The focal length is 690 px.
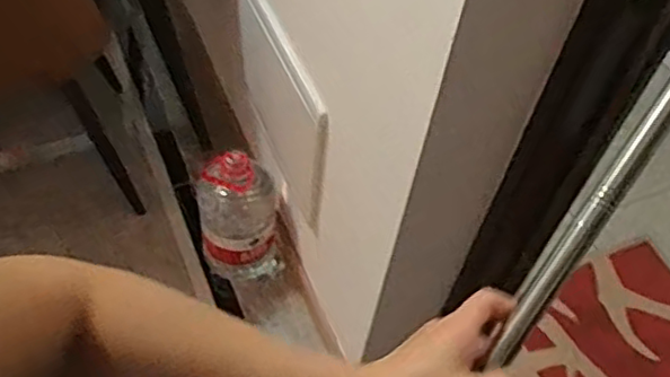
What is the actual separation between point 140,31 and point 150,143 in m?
0.343

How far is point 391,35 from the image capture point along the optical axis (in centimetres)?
140.3

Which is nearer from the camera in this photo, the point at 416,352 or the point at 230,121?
the point at 416,352

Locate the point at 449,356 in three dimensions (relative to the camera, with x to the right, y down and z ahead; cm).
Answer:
(7.1, 10.4, 42.6)

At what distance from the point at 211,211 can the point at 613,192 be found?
3.540 ft

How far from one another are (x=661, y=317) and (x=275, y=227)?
2.958 ft

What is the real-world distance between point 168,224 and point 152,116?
61.1 cm

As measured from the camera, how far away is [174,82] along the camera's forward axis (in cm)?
204.8

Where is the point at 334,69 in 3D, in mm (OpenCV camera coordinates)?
(-1, -251, 1462)

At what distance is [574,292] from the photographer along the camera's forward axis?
5.396 feet

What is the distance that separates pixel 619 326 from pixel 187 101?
4.279 ft

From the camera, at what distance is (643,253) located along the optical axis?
1617mm

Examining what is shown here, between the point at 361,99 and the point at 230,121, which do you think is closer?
the point at 361,99

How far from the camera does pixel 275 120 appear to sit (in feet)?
4.588

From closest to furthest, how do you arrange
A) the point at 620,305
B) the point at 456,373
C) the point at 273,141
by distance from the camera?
the point at 456,373, the point at 273,141, the point at 620,305

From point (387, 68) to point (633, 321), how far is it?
0.818 metres

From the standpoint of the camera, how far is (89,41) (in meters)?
1.417

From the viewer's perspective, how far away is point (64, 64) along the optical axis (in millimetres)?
1428

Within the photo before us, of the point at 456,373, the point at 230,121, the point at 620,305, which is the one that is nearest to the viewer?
the point at 456,373

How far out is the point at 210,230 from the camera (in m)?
1.382

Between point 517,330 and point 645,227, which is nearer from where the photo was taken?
point 517,330

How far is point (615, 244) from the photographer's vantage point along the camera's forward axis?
1.677m

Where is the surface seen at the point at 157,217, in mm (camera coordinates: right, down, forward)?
(-397, 64, 1553)
